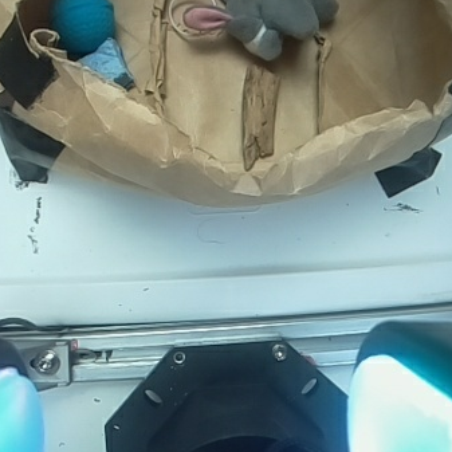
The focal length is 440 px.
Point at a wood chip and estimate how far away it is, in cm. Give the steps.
Position in the image: (259, 107)
Edges: (242, 117), (276, 119)
Size in pixels = sqrt((276 - 242)^2 + (119 - 117)^2) = 34 px
Real size ≈ 2.2 cm
Distance = focal length * real size / size in pixels = 440 * 2.2 / 34 = 28.5 cm
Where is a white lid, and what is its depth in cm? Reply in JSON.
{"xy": [211, 242], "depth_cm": 27.6}
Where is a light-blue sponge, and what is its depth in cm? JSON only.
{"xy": [105, 59], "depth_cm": 26.6}
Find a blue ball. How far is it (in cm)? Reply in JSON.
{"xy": [82, 16], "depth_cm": 25.3}
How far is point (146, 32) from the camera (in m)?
0.285
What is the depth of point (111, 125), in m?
0.166
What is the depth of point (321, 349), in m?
0.269
